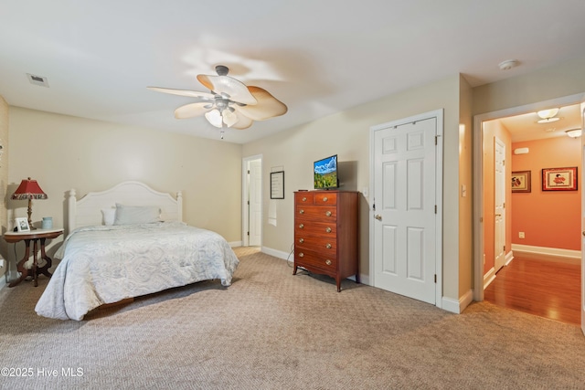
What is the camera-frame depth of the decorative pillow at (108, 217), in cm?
410.9
